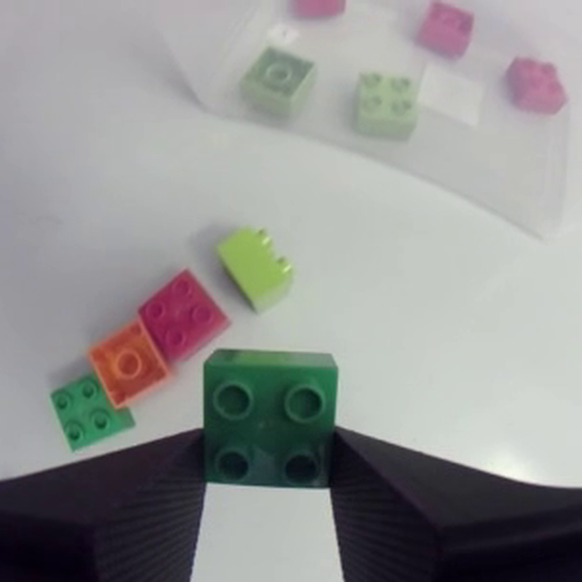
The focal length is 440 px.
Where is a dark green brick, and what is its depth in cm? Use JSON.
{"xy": [273, 415], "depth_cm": 9.6}
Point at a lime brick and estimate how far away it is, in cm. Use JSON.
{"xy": [254, 267], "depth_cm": 18.7}
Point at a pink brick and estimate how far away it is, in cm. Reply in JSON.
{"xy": [183, 314], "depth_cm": 19.7}
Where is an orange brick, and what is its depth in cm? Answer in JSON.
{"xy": [127, 360], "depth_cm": 19.7}
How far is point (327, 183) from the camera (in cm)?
22.3
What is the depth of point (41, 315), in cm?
22.0
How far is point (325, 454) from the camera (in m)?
0.10
